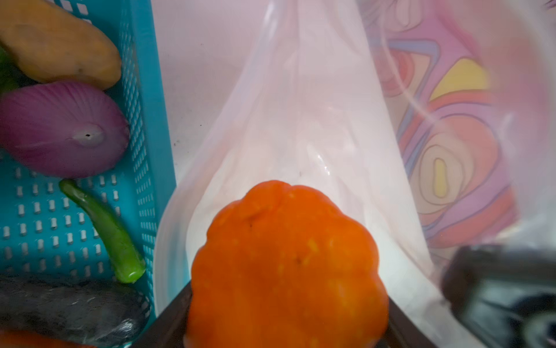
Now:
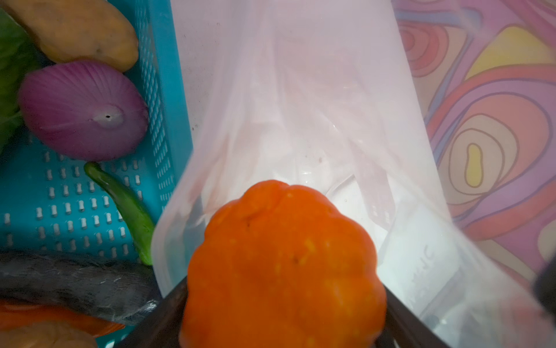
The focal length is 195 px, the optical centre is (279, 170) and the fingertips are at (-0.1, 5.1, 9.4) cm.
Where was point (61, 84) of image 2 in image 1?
[40, 103]
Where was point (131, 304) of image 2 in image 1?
[105, 324]
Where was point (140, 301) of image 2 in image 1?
[114, 320]
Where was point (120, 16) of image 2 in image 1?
[104, 38]
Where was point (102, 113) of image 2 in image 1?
[82, 131]
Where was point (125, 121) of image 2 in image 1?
[105, 139]
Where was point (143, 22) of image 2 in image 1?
[128, 46]
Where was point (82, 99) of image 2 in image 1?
[61, 118]
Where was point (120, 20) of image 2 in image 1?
[104, 42]
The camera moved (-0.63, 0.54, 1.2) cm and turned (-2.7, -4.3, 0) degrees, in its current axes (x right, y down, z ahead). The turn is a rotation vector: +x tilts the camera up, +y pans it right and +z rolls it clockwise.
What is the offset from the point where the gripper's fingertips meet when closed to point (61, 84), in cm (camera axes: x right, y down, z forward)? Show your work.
Same point in image 1: (40, 103)
Lens distortion: small
Corrected for the turn = (40, 103) rotated by (2.7, 4.3, 0) degrees = (70, 99)
Shift in y = 99 - 84 = 15 px
Pixels from centre = 99 - 170 = -71 px
Depth = (focal length · move down - pixels from centre · move ahead) / shift = (195 · 0.54 - (-71) · 1.2) / 15 = (105.3 - (-85.2)) / 15 = 190.5 / 15 = 12.7 cm
Right of the camera ≈ -14.3 cm
Down from the camera ≈ -5.3 cm
Offset = (right, down, depth) - fingertips = (-14.3, -5.3, 12.7) - (-0.1, 5.1, 9.4) = (-14.2, -10.4, 3.3) cm
If I closed now, would that point be between the fingertips? no
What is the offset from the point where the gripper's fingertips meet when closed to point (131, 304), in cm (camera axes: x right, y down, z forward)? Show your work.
Same point in image 1: (105, 324)
Lens distortion: small
Corrected for the turn = (105, 324) rotated by (2.7, 4.3, 0) degrees = (135, 301)
Shift in x = 135 - 131 = 4 px, too small to triangulate
Estimated depth ≈ 15.4 cm
Right of the camera ≈ -11.8 cm
Down from the camera ≈ 9.9 cm
Offset = (right, down, depth) - fingertips = (-11.8, 9.9, 15.4) - (-0.1, 5.1, 9.4) = (-11.7, 4.8, 6.0) cm
If I closed now, would that point be between the fingertips? no
